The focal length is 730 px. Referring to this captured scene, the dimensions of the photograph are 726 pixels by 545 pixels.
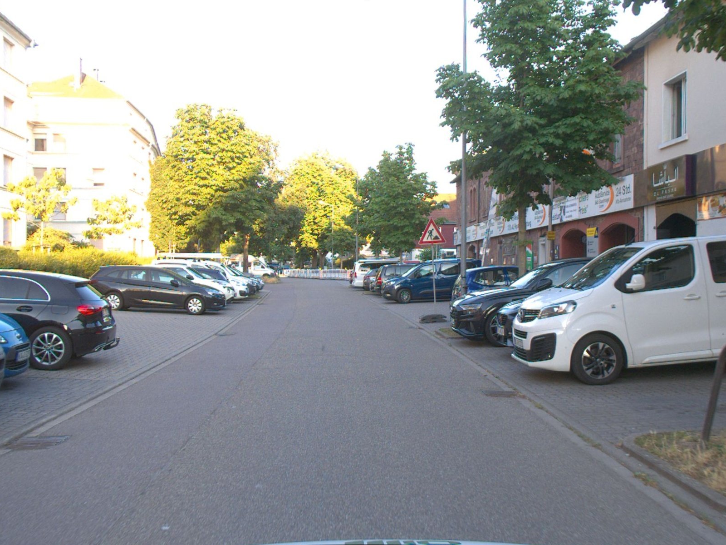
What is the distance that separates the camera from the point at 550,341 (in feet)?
32.9

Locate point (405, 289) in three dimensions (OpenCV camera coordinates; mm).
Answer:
(1882, 734, 32503)

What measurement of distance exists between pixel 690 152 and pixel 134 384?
15.5 meters

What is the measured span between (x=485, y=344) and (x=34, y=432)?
381 inches

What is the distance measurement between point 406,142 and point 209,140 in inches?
462

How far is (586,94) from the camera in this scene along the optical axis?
16100 mm

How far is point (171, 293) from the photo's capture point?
2435 cm

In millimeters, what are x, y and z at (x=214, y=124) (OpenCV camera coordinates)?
(-7437, -7091, 36779)

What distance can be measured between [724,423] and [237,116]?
33.0 m

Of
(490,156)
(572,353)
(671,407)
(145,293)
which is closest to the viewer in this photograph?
(671,407)

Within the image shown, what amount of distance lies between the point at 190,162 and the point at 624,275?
3004cm

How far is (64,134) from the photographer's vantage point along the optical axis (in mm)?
67821

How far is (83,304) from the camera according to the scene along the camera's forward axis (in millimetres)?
11402

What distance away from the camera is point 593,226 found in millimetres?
26693

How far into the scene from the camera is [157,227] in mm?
66996

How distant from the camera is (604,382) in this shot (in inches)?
387

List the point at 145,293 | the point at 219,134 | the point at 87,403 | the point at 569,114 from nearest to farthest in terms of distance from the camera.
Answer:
the point at 87,403 → the point at 569,114 → the point at 145,293 → the point at 219,134

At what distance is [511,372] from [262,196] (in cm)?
2850

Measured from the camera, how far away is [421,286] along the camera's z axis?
32.5 metres

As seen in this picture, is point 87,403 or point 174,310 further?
point 174,310

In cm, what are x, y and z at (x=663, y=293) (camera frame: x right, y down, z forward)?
(409, 27, 996)

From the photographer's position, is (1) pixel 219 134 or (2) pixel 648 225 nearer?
(2) pixel 648 225

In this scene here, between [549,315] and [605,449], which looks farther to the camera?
[549,315]
